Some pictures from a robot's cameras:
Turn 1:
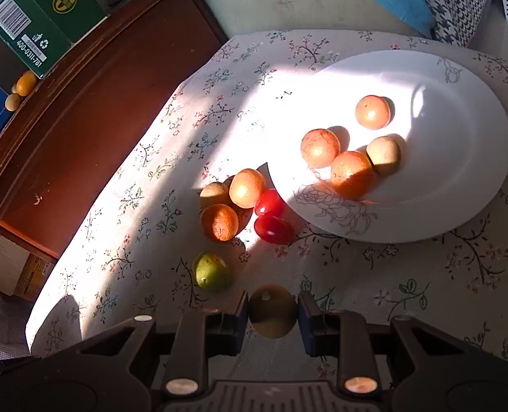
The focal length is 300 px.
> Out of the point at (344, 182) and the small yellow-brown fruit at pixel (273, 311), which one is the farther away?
Comparing how far the point at (344, 182) and the small yellow-brown fruit at pixel (273, 311) are from the camera, the farther is the point at (344, 182).
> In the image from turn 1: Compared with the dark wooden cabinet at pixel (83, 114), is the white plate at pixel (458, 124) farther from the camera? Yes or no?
no
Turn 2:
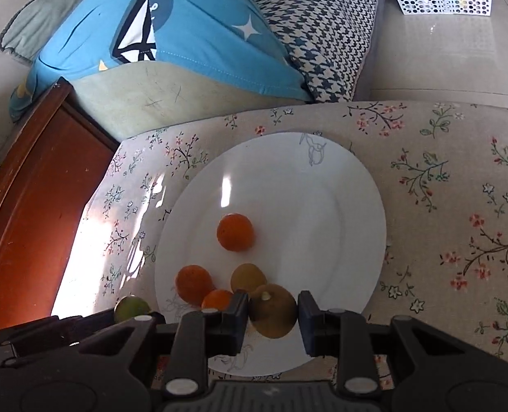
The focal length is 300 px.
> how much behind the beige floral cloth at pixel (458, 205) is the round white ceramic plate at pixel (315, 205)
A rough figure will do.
In this image, the round white ceramic plate at pixel (315, 205) is behind the beige floral cloth at pixel (458, 205) by roughly 0.05 m.
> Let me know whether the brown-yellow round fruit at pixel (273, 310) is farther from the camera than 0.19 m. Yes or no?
no
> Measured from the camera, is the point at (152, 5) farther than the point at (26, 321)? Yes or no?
no
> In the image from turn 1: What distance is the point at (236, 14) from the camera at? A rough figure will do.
The camera sees the point at (236, 14) at a depth of 0.41 m.
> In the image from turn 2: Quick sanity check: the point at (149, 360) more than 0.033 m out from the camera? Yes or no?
yes
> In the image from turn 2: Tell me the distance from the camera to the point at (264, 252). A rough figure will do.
Measured from the camera, the point at (264, 252) is 0.24 m away.
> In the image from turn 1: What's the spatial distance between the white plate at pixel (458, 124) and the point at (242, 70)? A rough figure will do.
The distance of the white plate at pixel (458, 124) from the point at (242, 70) is about 0.28 m.
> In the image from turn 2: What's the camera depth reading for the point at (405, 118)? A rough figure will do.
The range from the camera to the point at (405, 118) is 0.23 m.
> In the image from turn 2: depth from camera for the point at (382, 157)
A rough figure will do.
The camera is separated from the point at (382, 157) by 0.23 m.
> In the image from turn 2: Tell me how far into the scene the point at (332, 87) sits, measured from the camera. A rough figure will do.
The point at (332, 87) is at a depth of 0.37 m.
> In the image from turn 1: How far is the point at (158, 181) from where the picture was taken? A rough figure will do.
The camera sees the point at (158, 181) at a depth of 0.34 m.
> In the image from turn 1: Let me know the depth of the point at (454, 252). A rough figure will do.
From the lens, the point at (454, 252) is about 0.16 m away.
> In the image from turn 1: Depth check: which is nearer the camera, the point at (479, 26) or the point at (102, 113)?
Out of the point at (479, 26) and the point at (102, 113), closest to the camera is the point at (102, 113).
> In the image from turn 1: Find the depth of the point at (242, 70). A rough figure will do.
The point at (242, 70) sits 0.38 m from the camera.
